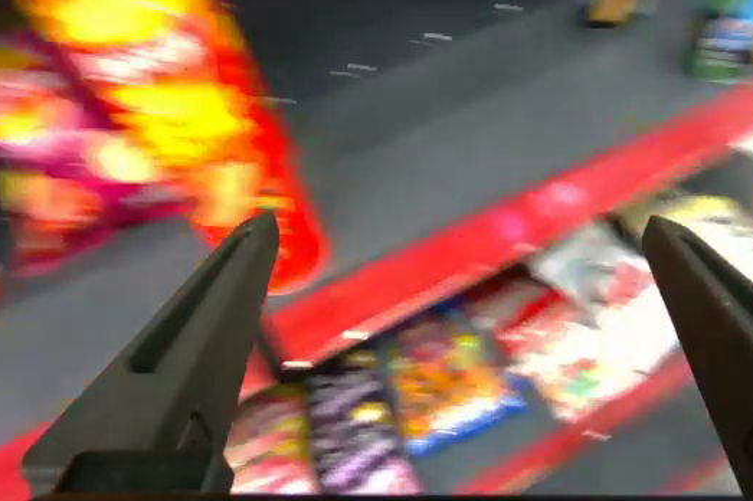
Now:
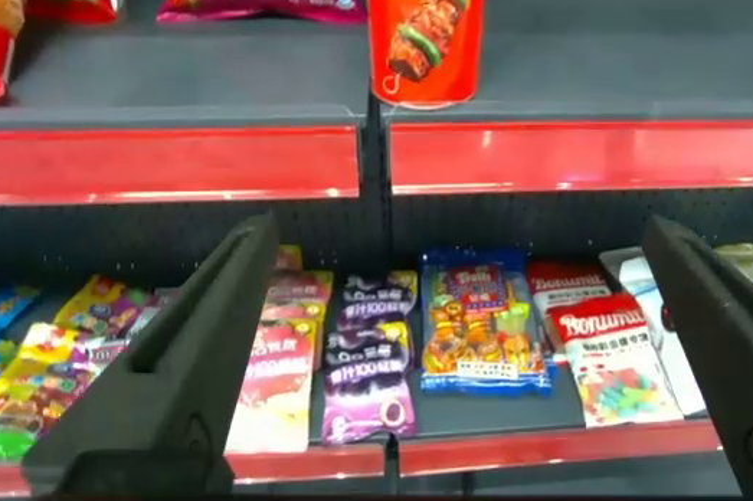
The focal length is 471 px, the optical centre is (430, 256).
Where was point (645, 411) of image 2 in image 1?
[605, 384]
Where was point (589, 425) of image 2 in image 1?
[561, 417]
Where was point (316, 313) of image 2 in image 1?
[292, 429]
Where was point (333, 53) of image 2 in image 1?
[197, 253]
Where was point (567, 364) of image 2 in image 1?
[528, 375]
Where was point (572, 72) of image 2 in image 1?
[401, 190]
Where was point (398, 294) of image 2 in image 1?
[358, 377]
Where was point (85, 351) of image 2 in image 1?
out of view
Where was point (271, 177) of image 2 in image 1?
hidden
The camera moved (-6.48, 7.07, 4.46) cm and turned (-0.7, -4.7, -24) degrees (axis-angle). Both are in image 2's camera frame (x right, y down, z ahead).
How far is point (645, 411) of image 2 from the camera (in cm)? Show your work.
Match in image 1: (605, 384)
Lens distortion: small
Without the rotation = (605, 384) rotated by (0.7, 4.7, 24) degrees = (580, 451)
Shift in x = 580 - 645 = -65 px
Pixels from centre = 580 - 430 = 150 px
Depth = (focal length * move right - pixels from centre * move ahead) / shift = (471 * (-6.48) - 150 * 4.46) / (-65) = (-3052.08 - 669) / (-65) = -3721.08 / (-65) = 57.2 cm
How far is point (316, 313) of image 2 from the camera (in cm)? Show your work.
Match in image 1: (292, 429)
Lens distortion: small
Without the rotation = (292, 429) rotated by (0.7, 4.7, 24) degrees = (277, 357)
Shift in y = 357 - 313 = 44 px
Pixels from centre = 357 - 256 = 101 px
Depth = (focal length * move down - pixels from centre * move ahead) / shift = (471 * 7.07 - 101 * 4.46) / 44 = (3329.97 - 450.46) / 44 = 2879.51 / 44 = 65.4 cm
